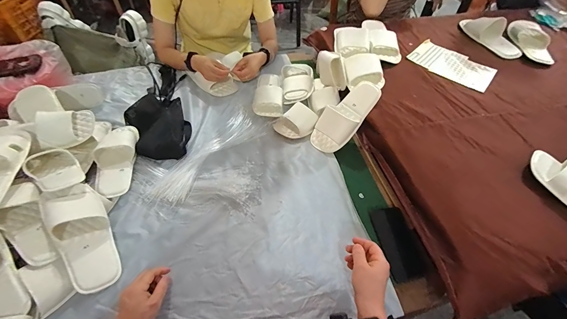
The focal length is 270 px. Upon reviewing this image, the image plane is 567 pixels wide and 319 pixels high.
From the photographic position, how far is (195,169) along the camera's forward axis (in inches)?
28.06

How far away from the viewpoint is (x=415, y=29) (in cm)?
109.7

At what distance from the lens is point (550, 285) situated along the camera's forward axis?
19.32 inches

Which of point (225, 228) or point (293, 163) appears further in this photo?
point (293, 163)

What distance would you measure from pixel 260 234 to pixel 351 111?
42.5 centimetres

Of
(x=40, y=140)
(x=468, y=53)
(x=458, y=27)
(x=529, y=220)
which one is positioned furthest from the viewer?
(x=458, y=27)

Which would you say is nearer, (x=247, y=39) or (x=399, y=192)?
(x=399, y=192)

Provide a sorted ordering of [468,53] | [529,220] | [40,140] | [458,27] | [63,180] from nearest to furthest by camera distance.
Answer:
[529,220] < [63,180] < [40,140] < [468,53] < [458,27]

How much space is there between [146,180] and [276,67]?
2.072ft

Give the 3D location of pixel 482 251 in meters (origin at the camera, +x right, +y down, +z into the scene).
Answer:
(0.358, 0.164, 0.485)

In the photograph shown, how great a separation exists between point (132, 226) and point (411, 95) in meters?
0.810

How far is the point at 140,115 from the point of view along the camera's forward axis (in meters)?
0.817

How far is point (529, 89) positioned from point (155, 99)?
1.155 meters

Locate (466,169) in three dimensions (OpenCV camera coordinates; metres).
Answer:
(0.398, 0.021, 0.590)

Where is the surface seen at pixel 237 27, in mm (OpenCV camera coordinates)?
(-186, -529, 1087)

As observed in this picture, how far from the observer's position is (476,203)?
54.7 centimetres

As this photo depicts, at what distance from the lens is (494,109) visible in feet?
2.485

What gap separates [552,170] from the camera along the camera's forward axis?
589 millimetres

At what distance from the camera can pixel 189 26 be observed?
3.460 ft

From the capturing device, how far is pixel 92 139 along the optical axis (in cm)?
72.8

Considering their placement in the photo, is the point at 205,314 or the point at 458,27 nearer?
the point at 205,314

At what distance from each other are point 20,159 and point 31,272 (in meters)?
0.262

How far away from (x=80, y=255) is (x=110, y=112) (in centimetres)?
49.0
